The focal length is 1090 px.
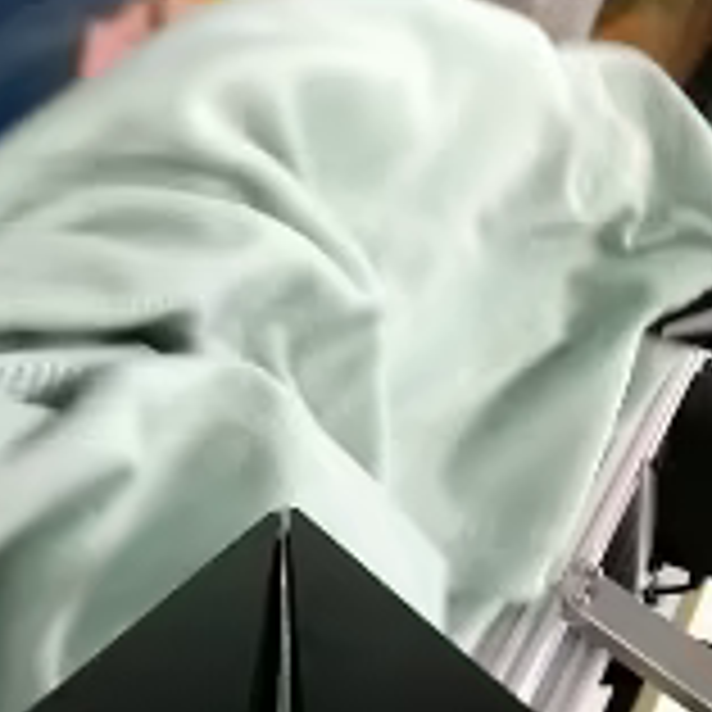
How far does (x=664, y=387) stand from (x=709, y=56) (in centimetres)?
20.3

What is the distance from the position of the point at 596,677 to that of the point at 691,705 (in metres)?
0.182

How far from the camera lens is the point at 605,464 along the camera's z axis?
0.659m

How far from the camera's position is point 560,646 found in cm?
65.6

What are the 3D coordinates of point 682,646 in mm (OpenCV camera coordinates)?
(168, 150, 572)

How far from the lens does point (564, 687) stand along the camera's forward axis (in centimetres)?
69.1

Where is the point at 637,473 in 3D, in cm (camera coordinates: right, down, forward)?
(17.1, 7.2, 67.6)

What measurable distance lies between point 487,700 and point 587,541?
0.531 m

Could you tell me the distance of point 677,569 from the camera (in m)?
0.769

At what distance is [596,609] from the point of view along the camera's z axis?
1.941ft

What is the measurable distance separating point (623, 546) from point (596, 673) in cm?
9.1

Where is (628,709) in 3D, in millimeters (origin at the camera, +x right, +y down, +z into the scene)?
(202, 263, 819)

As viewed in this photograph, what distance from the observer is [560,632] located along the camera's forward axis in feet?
1.968

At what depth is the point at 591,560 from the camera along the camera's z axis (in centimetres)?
62.2

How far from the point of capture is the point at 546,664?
1.983 feet

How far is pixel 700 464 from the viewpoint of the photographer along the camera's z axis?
2.295 feet
